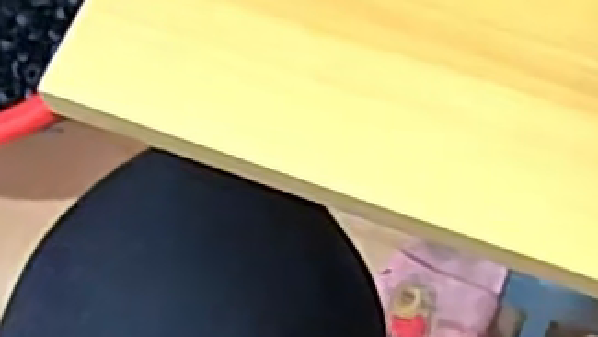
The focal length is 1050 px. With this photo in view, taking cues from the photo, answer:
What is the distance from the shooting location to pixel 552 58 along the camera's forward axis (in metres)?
0.303

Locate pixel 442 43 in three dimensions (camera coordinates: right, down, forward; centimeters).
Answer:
(4.3, -3.7, 31.0)

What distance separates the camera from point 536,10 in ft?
1.014

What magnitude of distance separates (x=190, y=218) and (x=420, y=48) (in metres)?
0.101

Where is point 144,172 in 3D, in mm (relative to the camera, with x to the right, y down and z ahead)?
(-53, 1, 372)

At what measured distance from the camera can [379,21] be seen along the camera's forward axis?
0.316m

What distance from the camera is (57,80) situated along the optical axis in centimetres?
30.7

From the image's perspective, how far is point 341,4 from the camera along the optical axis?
319 millimetres

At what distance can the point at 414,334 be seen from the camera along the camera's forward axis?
752 mm

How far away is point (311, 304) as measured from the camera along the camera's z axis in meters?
0.366

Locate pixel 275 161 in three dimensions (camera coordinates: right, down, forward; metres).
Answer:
(-0.007, -0.002, 0.301)

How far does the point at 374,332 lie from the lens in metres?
0.416

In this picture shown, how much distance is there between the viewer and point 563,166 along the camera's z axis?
0.291 m
